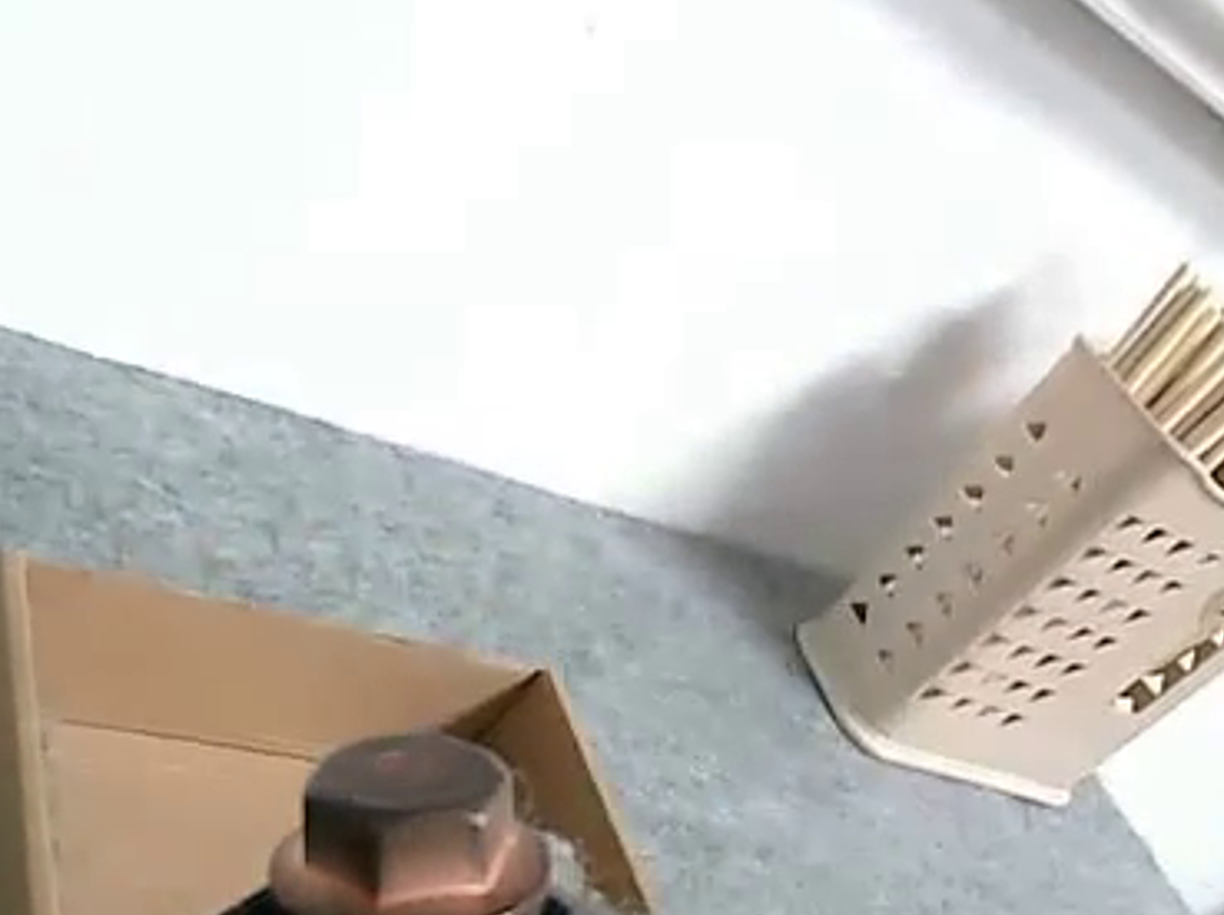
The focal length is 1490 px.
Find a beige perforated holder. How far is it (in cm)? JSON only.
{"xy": [1109, 558], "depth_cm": 57.3}
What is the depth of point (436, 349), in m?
0.55
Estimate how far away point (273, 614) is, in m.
0.36
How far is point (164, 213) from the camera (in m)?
0.47
